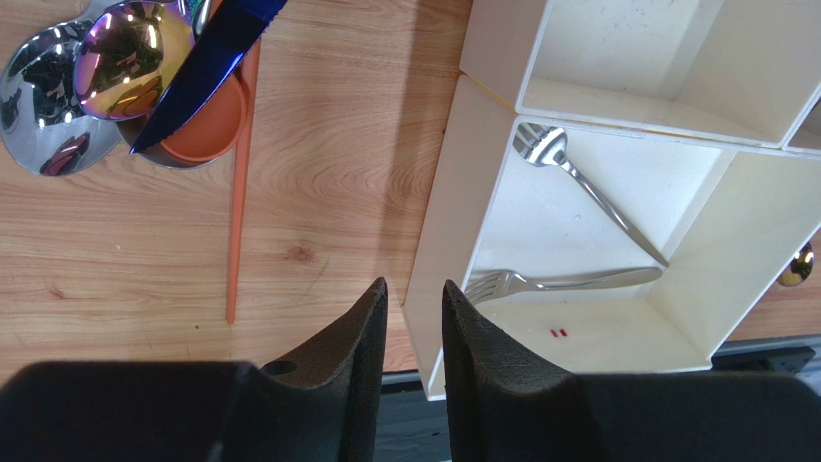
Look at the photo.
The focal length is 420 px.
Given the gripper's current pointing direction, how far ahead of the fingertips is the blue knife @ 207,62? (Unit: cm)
8.2 cm
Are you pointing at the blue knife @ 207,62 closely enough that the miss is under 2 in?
No
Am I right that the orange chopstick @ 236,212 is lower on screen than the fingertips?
No
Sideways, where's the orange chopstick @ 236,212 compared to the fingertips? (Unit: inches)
3.9 in to the left
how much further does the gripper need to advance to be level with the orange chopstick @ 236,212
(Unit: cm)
7.3 cm
